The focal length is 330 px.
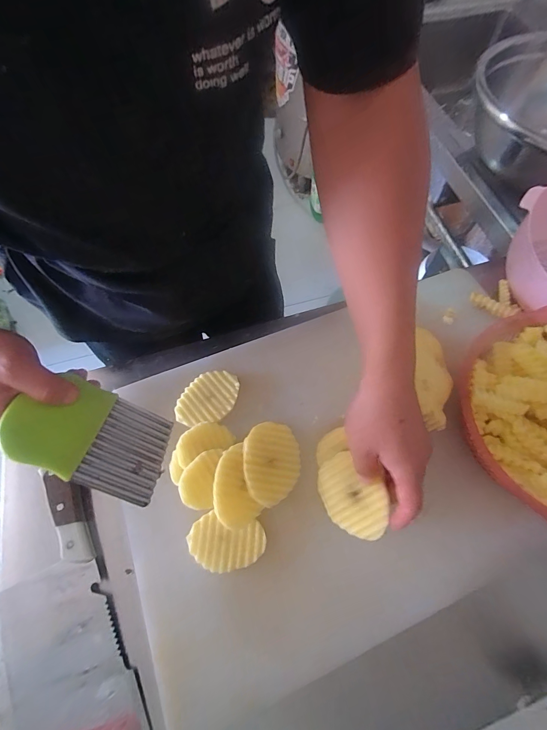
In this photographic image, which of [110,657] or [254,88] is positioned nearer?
[110,657]

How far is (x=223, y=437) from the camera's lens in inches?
15.56

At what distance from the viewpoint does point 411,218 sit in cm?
26.7

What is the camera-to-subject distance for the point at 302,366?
0.430 meters

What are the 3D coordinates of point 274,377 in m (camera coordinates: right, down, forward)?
(0.003, 0.018, 0.437)

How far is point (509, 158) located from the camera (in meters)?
0.595

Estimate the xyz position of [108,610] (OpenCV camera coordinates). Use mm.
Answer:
(-168, 252, 349)

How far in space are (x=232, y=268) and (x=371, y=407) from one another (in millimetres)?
273

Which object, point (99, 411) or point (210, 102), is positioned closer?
point (99, 411)

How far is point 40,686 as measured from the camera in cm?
33.1

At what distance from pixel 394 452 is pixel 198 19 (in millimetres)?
453

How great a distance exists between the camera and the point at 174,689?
1.032ft

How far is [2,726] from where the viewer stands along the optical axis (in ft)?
1.063

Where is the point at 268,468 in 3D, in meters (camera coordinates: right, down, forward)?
(-0.004, 0.114, 0.365)

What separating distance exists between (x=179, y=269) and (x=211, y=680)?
0.435 metres

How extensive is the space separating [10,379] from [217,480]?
0.658 ft

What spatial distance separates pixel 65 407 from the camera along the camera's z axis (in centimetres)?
30.4

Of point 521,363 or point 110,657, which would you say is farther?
point 521,363

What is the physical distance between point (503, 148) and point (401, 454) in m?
0.656

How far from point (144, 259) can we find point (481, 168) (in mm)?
671

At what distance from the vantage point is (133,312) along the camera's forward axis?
0.424 metres
